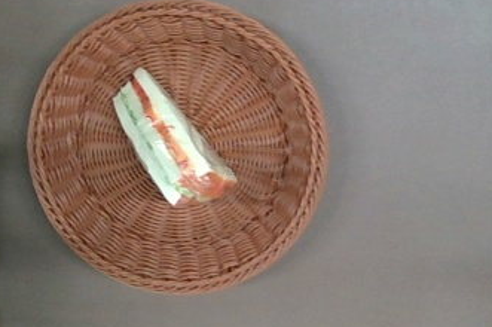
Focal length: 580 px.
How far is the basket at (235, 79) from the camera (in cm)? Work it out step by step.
Actual size ≈ 29.1 cm
Opposite edges: (28, 146), (326, 146)
Size in pixels = 326 − 28 = 298 px
Distance from the camera = focal length × actual size / size in pixels = 580 × 29.1 / 298 = 56.6 cm
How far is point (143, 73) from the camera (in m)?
0.569
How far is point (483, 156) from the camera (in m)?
0.627
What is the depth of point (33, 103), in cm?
55.1
